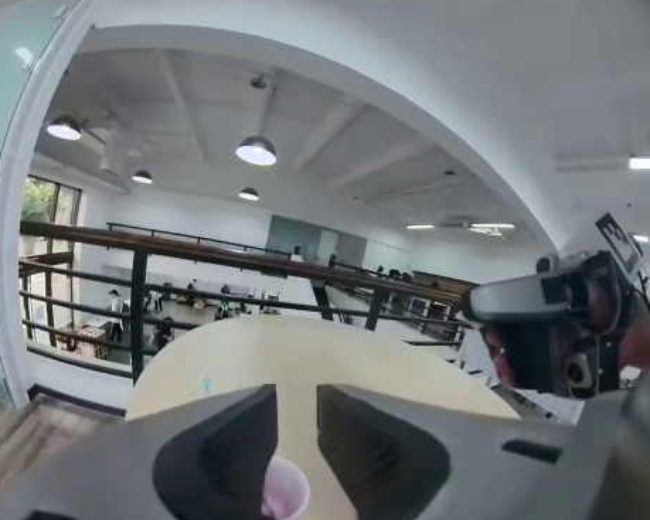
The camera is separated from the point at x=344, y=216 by 7.68 m.
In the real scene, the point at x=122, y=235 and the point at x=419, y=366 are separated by 1.39 m, point to point.
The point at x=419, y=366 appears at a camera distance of 0.68 m.
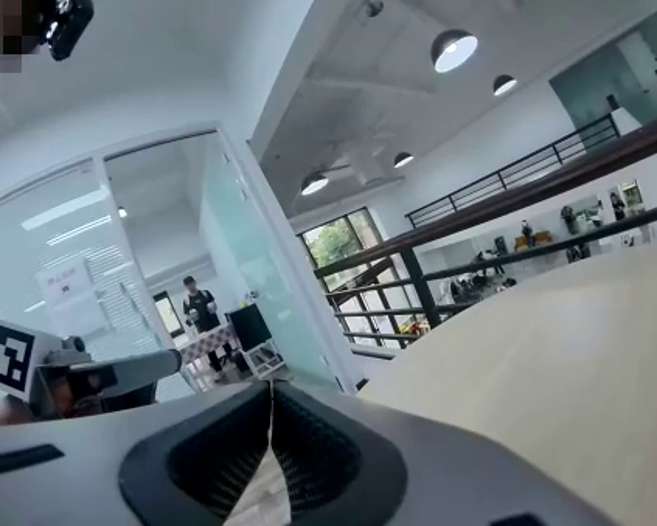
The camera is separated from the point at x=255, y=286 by 2.20 m.
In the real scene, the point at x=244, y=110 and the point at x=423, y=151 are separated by 6.19 m, point to point.
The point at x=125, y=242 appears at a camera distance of 1.06 m.
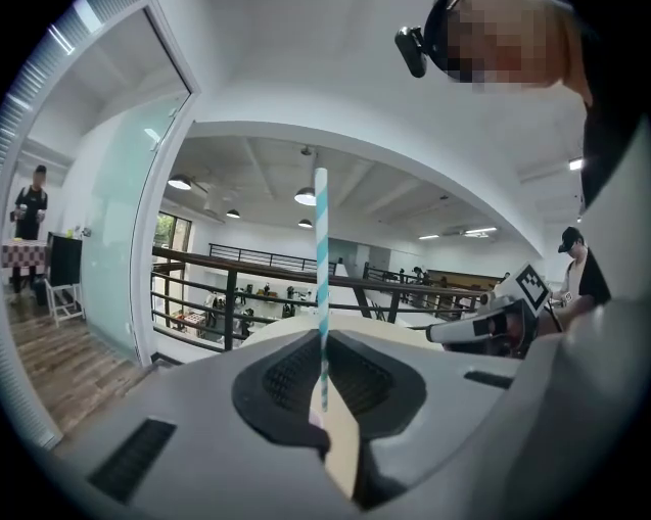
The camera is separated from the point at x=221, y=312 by 1.06 m.
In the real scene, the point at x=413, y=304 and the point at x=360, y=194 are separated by 4.61 m, point to point.
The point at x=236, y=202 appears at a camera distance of 6.20 m.
